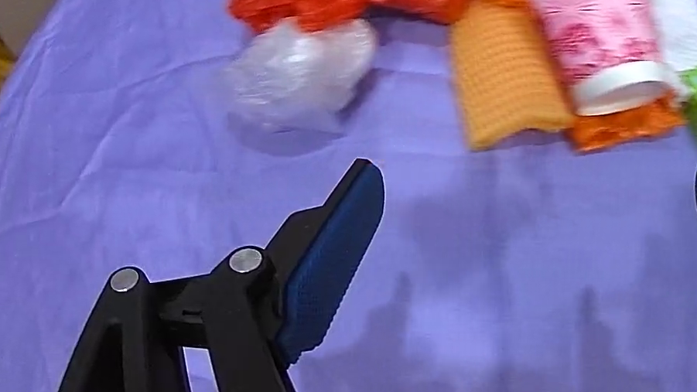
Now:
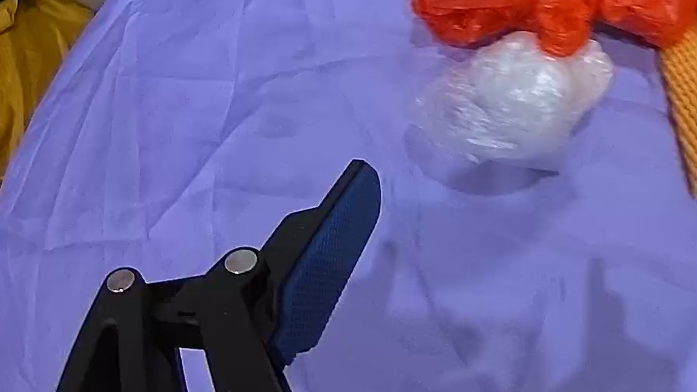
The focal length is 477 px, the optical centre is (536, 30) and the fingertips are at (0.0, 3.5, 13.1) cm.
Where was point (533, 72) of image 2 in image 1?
[289, 45]
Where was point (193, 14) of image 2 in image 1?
[89, 42]
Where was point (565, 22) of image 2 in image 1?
[320, 5]
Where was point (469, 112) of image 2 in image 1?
[233, 77]
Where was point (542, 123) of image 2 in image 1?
[296, 83]
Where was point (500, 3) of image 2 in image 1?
out of view
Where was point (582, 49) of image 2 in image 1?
[342, 26]
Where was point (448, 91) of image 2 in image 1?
[231, 67]
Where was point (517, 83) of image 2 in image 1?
[276, 54]
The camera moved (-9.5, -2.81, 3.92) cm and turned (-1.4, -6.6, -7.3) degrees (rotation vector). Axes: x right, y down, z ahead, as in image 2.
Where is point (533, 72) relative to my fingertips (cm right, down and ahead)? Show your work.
Match in image 1: (289, 45)
Lens distortion: too large to triangulate
Depth by eye: about 18.8 cm
Right of the camera = (x - centre x) * depth / focal length = (533 - 536) * 18.8 / 477 = -0.1 cm
Down from the camera = (y - centre y) * depth / focal length = (72 - 30) * 18.8 / 477 = 1.7 cm
From the fingertips = (right, down, depth) - fingertips = (-0.1, 1.7, 18.8) - (0.0, 3.5, 13.1) = (-0.1, -1.8, 5.7) cm
Would closing now pinch that exact spot? no
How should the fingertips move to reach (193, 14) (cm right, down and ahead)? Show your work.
Match in image 1: (89, 42)
Lens distortion: too large to triangulate
Depth by eye: about 23.5 cm
Right of the camera: about -20.9 cm
Down from the camera: about -1.0 cm
From the fingertips = (right, down, depth) - fingertips = (-20.9, -1.0, 23.5) - (0.0, 3.5, 13.1) = (-20.9, -4.5, 10.4) cm
Would closing now pinch that exact spot? no
